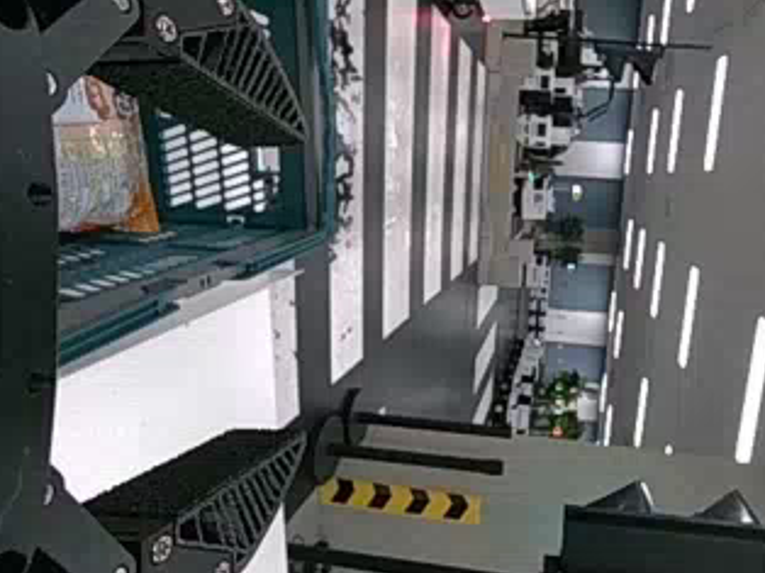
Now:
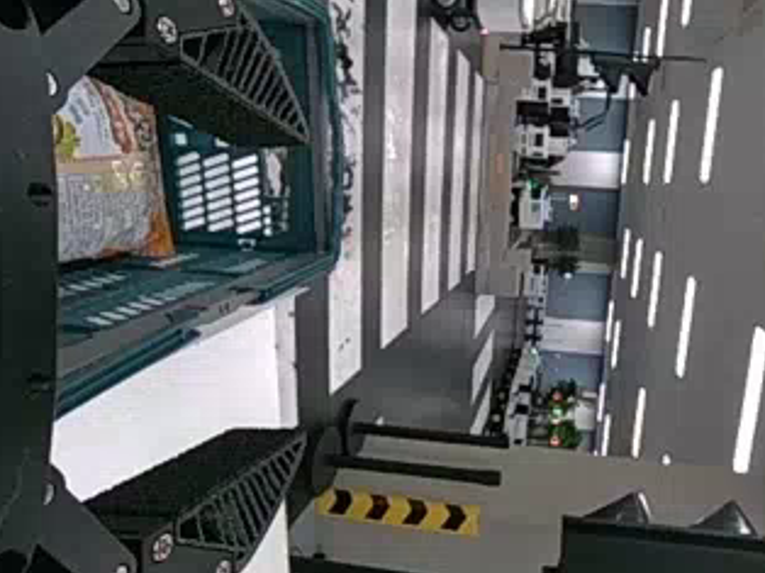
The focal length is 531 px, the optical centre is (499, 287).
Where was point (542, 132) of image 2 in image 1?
[544, 122]
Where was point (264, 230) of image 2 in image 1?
[253, 206]
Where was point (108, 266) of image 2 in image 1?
[87, 241]
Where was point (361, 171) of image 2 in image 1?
[362, 161]
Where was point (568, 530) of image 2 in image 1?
[570, 519]
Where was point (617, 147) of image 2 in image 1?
[620, 137]
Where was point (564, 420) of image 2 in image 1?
[566, 411]
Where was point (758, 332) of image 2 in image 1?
[762, 323]
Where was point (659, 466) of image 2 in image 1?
[661, 456]
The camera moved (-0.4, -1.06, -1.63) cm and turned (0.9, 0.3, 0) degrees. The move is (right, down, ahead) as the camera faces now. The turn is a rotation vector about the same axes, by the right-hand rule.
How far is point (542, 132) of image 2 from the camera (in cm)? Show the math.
Same point in image 1: (544, 122)
Lens distortion: small
With the camera's turn undone = (544, 122) rotated by (-0.9, -0.3, 0) degrees = (541, 131)
Shift in x = 541 - 542 = -1 px, too small to triangulate
Estimated depth: about 886.2 cm
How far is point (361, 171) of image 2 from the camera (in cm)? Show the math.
Same point in image 1: (362, 161)
Lens distortion: small
With the camera's turn undone = (362, 161) rotated by (-0.9, -0.3, 0) degrees = (360, 170)
Shift in x = 360 - 361 = -1 px, too small to triangulate
Estimated depth: about 278.5 cm
